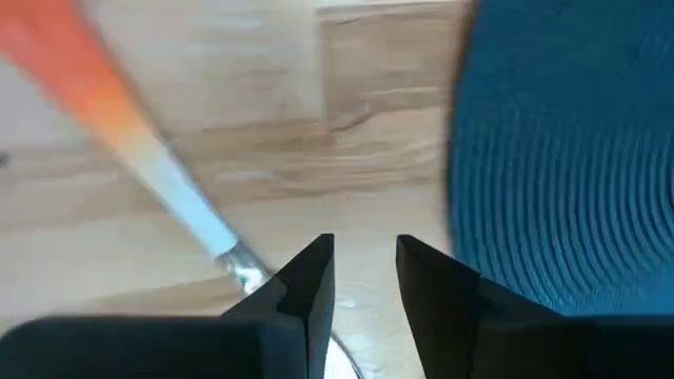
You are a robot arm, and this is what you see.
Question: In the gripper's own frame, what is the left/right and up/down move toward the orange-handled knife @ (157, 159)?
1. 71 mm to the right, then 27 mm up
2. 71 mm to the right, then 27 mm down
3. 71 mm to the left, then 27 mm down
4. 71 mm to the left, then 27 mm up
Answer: 4

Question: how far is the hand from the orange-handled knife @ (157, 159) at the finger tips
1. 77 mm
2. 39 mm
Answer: 1

